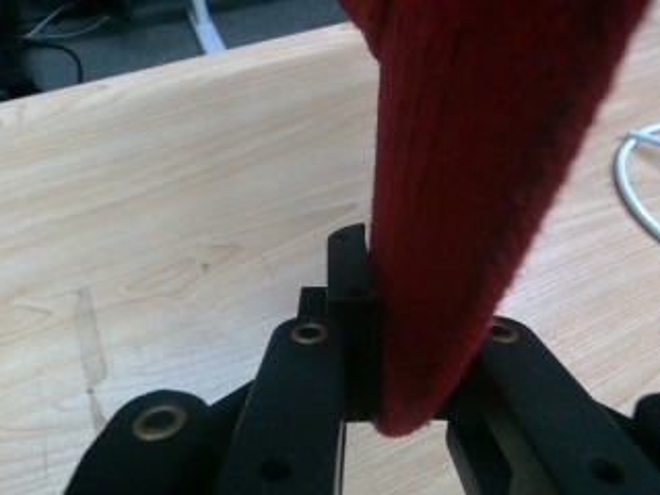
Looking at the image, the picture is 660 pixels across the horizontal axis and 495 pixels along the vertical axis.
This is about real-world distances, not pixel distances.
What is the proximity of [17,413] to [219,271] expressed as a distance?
10.7 cm

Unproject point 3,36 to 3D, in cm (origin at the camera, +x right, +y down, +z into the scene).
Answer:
(-89.6, -58.0, 123.3)

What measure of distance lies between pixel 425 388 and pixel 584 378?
0.166 m

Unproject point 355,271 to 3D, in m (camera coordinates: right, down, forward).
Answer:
(0.005, 0.005, 0.093)

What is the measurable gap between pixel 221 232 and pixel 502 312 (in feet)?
0.512

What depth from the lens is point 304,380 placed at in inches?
2.49

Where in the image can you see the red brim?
(477, 207)

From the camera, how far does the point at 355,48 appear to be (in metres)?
0.367

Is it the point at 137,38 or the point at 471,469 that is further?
the point at 137,38

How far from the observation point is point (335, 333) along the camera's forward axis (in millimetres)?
75

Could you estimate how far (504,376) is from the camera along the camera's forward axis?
0.065 m

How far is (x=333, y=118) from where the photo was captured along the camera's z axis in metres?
0.314

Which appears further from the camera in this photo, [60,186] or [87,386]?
[60,186]

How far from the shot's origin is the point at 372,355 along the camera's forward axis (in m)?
0.085

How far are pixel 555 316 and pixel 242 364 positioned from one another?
0.511ft

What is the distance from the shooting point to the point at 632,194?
26.5cm

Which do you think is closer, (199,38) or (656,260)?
(656,260)

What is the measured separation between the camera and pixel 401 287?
0.249ft
